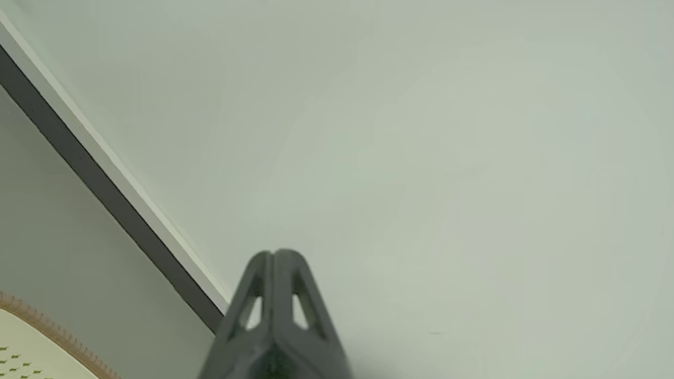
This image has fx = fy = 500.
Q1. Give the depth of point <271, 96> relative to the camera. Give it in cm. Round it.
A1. 60 cm

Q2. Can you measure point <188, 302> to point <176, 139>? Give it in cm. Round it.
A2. 30 cm

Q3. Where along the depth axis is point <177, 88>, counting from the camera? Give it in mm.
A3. 594 mm

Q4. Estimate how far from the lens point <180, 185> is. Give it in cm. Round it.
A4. 67 cm

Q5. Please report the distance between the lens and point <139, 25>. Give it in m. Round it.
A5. 0.55 m

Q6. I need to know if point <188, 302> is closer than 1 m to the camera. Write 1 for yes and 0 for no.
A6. 1

